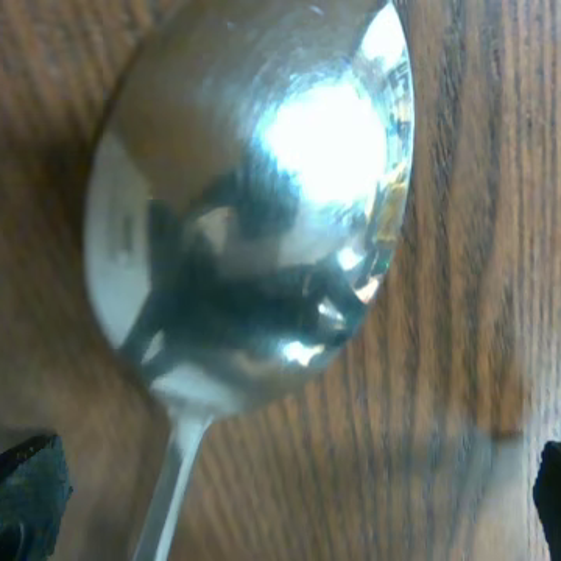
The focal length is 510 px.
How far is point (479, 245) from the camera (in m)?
0.08
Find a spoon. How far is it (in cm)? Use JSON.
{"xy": [248, 187], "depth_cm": 7.2}
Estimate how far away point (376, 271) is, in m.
0.08
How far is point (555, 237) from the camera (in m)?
0.08
